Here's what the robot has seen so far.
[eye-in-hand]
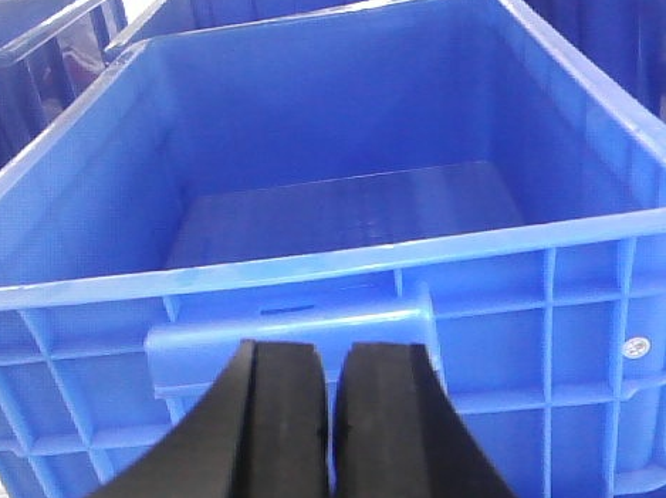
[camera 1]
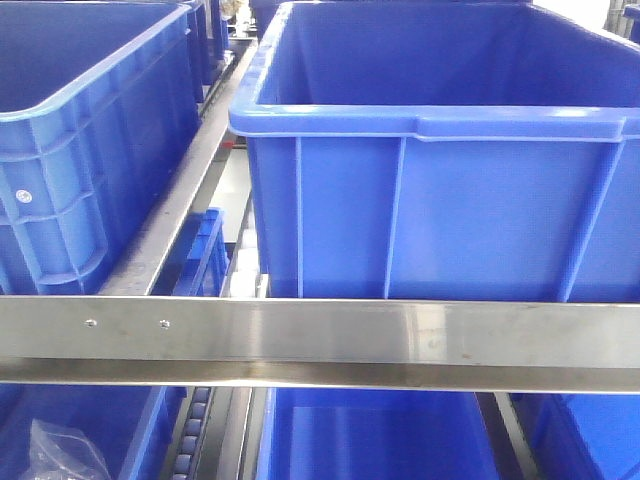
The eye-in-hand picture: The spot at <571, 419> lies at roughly 282 millimeters from the camera.
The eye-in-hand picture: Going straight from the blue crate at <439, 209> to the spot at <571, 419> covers 318 millimeters.
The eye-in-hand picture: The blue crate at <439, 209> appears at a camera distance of 584 millimeters.
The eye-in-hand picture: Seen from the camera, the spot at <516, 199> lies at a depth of 554 millimeters.
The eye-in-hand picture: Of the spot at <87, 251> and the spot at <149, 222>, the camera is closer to the spot at <87, 251>.
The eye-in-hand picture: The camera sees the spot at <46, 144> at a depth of 397 millimeters.
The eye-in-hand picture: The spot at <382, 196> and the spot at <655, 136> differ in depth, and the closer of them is the spot at <655, 136>.
